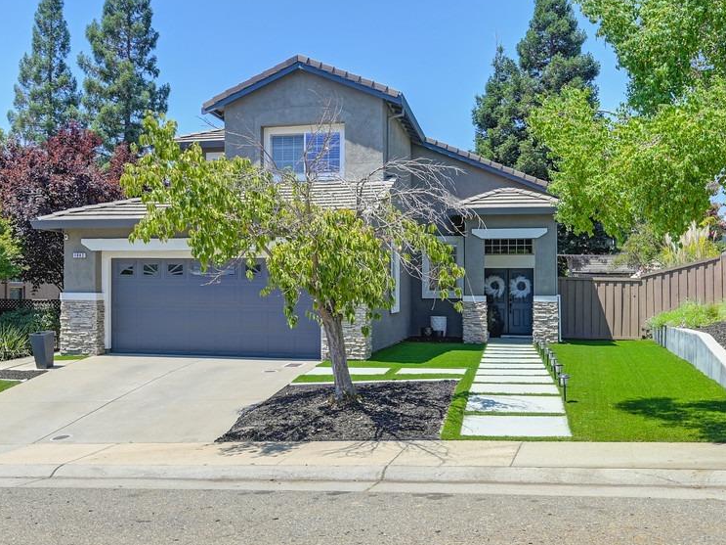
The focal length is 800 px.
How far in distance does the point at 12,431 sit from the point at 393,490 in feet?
21.7

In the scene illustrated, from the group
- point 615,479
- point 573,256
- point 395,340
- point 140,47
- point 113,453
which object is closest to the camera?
point 615,479

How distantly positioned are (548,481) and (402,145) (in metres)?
13.7

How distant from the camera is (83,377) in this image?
1504 centimetres

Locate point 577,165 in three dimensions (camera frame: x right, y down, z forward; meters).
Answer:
(2.62, -1.30, 9.97)

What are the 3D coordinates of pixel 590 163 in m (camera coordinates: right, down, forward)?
(2.70, -1.29, 9.74)

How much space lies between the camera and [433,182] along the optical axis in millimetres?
20591

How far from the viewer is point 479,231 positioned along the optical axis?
19963 mm

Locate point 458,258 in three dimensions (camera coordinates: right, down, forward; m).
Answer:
(2.44, -0.35, 20.62)

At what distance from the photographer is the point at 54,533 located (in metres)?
6.38

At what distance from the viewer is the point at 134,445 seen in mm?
10328

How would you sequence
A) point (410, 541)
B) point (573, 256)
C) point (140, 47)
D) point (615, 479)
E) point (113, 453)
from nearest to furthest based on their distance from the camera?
point (410, 541)
point (615, 479)
point (113, 453)
point (573, 256)
point (140, 47)

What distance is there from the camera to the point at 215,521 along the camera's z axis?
266 inches

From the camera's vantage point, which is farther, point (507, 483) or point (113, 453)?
point (113, 453)

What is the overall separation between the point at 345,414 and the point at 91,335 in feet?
28.9

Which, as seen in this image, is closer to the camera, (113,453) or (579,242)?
(113,453)

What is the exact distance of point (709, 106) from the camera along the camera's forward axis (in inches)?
355

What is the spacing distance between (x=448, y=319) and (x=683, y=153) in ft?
44.1

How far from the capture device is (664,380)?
44.4ft

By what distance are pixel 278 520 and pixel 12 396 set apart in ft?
28.7

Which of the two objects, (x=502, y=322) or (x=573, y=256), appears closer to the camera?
(x=502, y=322)

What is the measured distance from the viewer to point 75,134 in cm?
2435

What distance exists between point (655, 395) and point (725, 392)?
99cm
